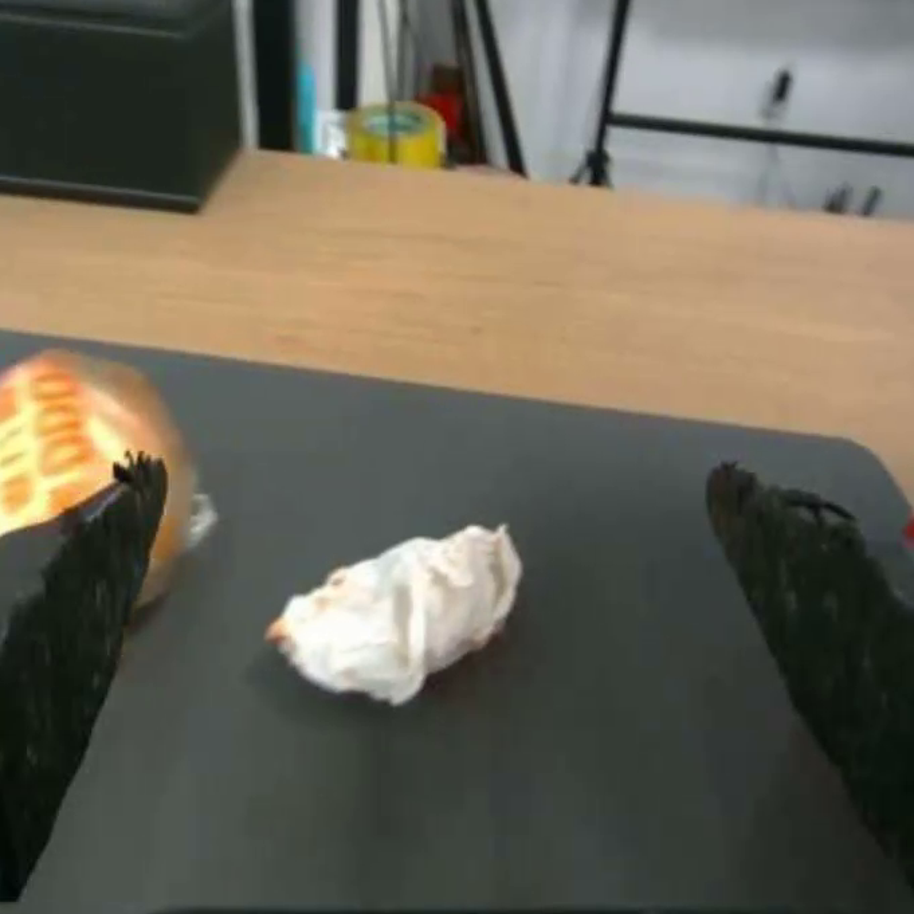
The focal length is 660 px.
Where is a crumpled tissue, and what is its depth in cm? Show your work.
Position in the image: (401, 614)
Edge pixels: (304, 677), (514, 547)
Apparent span = sqrt((514 - 304)^2 + (677 - 547)^2) = 247 px
Actual span: about 7.8 cm
Distance = focal length * actual span / apparent span = 660 * 7.8 / 247 = 20.8 cm
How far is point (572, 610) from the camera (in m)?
0.24
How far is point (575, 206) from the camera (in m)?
0.47
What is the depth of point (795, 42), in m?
2.50
